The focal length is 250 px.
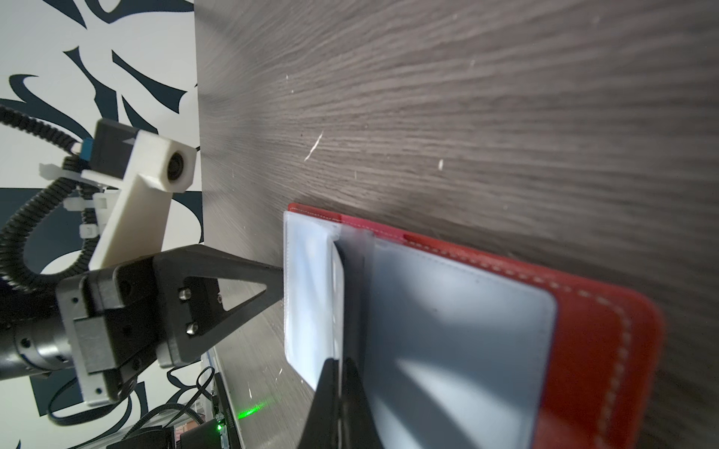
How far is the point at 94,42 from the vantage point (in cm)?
44.3

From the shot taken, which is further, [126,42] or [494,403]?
[126,42]

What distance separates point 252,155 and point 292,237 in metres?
0.121

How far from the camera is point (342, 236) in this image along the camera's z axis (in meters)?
0.113

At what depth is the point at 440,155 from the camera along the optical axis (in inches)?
3.10

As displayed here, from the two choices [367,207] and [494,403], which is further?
[367,207]

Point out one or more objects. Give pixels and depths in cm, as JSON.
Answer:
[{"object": "dark grey credit card", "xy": [350, 303], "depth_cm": 11.2}]

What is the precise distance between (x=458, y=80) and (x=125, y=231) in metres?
0.194

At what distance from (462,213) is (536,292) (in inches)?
1.03

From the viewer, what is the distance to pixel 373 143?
10.2 cm

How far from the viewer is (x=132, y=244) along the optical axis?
0.531 feet

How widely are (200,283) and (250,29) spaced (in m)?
0.195

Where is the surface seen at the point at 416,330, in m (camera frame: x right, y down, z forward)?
(0.023, 0.034, 0.087)

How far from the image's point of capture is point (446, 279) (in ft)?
0.255

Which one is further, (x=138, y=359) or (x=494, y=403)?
(x=138, y=359)

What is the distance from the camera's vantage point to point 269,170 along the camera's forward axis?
19.7cm

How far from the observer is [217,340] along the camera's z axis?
0.523 ft

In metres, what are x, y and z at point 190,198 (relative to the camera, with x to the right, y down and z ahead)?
(-0.360, -0.058, 0.569)
